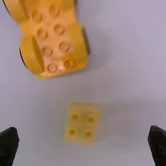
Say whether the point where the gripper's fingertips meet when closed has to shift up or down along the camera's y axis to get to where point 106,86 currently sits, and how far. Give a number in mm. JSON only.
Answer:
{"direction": "up", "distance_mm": 32}

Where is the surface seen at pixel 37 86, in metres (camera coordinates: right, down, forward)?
(-0.052, 0.004, 0.154)

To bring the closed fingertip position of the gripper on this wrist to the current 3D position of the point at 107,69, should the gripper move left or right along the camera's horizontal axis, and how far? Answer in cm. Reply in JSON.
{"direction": "right", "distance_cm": 2.7}

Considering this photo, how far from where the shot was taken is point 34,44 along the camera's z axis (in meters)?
0.120

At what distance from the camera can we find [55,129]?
0.534ft

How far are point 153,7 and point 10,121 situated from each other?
20.6 centimetres

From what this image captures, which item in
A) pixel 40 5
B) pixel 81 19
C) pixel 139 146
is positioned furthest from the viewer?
pixel 139 146

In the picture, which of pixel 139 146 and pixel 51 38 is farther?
pixel 139 146

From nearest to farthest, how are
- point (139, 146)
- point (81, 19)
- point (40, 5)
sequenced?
point (40, 5), point (81, 19), point (139, 146)

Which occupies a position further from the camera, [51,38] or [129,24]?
[129,24]

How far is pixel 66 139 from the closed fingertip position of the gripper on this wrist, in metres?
0.062

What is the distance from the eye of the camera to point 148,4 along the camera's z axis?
14.4 cm

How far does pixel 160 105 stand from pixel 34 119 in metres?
0.152

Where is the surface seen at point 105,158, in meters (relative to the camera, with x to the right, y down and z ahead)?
(0.028, 0.096, 0.171)

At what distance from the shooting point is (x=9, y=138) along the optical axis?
0.084m

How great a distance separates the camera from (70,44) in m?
0.122

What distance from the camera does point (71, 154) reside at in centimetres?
16.8

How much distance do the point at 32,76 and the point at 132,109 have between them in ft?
0.402

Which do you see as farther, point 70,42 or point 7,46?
point 7,46

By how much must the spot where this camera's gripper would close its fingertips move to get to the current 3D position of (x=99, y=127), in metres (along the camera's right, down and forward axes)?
(0.020, 0.018, 0.069)

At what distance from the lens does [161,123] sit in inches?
6.50

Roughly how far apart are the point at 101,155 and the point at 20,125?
10.8cm

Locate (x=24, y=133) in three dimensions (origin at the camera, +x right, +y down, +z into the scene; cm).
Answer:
(-7.2, 6.1, 16.2)

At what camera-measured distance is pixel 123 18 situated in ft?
0.476

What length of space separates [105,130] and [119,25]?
0.400ft

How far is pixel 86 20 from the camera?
0.144 metres

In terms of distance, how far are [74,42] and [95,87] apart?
0.060m
